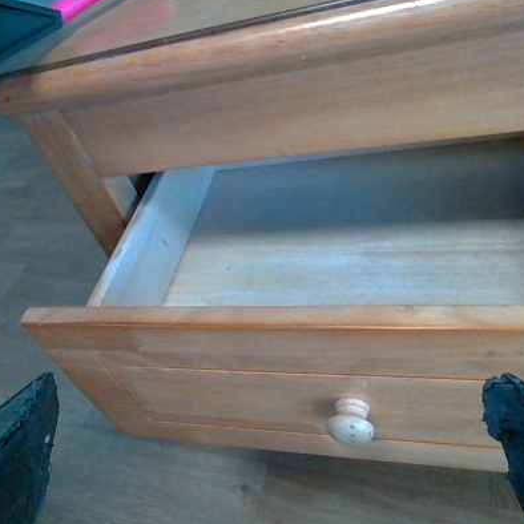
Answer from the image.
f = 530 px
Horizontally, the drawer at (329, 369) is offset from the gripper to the right.
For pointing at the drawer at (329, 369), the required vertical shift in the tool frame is down.
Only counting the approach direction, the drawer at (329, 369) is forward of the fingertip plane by 12.9 centimeters.
